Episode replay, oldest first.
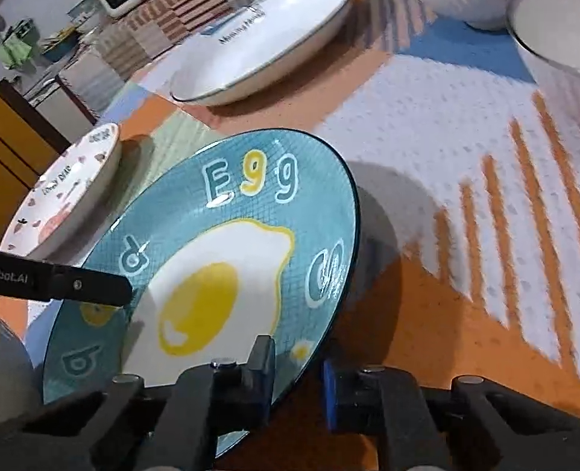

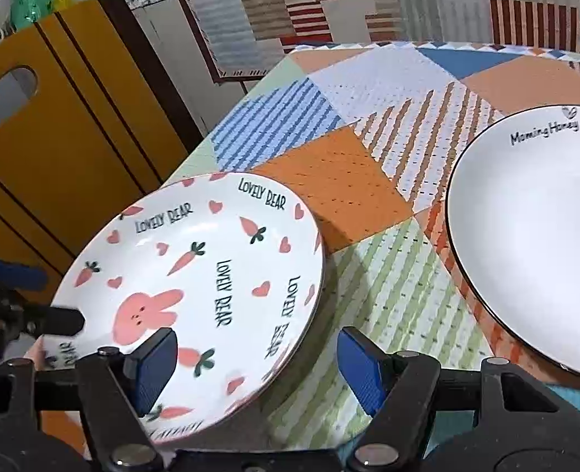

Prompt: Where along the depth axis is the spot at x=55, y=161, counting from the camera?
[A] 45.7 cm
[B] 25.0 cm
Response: A

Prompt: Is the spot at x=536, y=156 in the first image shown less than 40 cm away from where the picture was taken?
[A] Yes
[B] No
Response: A

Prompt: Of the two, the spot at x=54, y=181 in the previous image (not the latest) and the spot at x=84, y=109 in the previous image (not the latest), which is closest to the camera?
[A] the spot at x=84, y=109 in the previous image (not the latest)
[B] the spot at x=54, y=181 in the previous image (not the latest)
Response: B

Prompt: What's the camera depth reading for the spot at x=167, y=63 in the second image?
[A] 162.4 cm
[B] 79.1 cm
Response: A

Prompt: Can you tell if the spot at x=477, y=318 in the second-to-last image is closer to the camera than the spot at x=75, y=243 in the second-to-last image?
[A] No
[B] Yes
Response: B

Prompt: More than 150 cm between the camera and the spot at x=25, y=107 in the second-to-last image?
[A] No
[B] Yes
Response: A

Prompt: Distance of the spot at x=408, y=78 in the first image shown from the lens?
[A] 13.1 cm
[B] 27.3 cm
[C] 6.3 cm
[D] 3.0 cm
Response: B

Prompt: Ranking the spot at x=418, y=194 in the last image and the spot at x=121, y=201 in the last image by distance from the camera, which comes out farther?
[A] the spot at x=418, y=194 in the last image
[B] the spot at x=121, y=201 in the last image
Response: B

